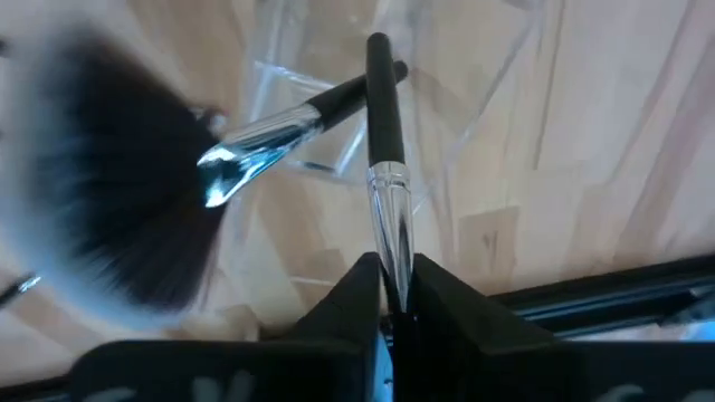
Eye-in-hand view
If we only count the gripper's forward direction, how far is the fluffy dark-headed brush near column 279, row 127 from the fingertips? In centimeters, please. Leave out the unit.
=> 1.1
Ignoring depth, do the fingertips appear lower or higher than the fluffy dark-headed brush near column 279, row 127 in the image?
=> Lower.
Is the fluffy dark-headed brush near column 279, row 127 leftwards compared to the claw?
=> Yes.
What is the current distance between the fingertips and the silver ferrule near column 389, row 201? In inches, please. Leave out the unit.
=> 1.2
